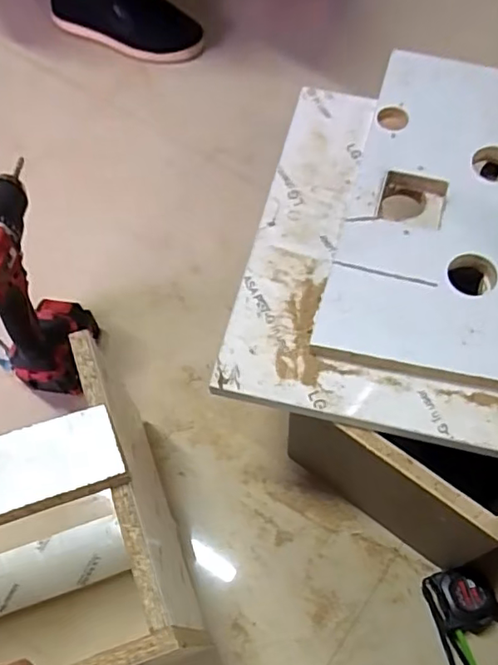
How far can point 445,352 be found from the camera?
526mm

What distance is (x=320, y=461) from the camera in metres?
0.700

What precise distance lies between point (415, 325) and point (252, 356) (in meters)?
0.159

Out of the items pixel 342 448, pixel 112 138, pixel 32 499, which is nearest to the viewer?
pixel 32 499

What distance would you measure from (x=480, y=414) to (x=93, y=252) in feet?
2.110

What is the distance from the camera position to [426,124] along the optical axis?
0.675 m

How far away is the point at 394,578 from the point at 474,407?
0.254 m

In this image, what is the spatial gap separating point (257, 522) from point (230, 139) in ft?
1.970

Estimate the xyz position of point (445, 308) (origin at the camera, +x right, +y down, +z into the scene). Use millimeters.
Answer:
(191, -18, 551)

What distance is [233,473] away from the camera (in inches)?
28.00

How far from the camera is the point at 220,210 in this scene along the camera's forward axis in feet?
3.003

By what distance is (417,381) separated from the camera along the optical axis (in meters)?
0.533

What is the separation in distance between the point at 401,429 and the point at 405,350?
0.074 m

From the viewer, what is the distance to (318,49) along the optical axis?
4.163ft

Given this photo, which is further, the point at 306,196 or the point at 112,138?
the point at 112,138

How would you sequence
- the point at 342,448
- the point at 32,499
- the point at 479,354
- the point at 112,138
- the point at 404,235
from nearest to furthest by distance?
the point at 32,499, the point at 479,354, the point at 404,235, the point at 342,448, the point at 112,138

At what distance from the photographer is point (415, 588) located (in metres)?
0.619

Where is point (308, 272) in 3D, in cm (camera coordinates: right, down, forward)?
(6.4, -5.4, 60.5)

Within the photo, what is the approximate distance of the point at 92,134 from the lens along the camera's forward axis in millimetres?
1021

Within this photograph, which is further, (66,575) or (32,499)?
(66,575)

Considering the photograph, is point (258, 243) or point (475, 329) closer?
point (475, 329)

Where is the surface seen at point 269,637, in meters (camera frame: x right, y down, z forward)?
(0.024, 0.359, 0.600)

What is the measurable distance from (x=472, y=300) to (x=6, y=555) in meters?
0.597
